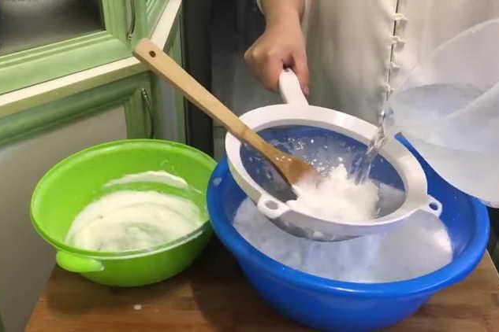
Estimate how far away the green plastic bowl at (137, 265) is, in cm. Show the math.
Edges: (30, 212), (207, 212)
True size: about 20.1 cm
Apparent size = 207 - 30 = 177 px
Focal length: about 590 px
Depth = focal length * true size / apparent size = 590 * 20.1 / 177 = 67.0 cm
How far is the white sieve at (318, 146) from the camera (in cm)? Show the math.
Edges: (239, 116), (399, 222)
True size: about 18.1 cm
Apparent size = sqrt((399 - 239)^2 + (222 - 116)^2) = 192 px
Depth = focal length * true size / apparent size = 590 * 18.1 / 192 = 55.6 cm
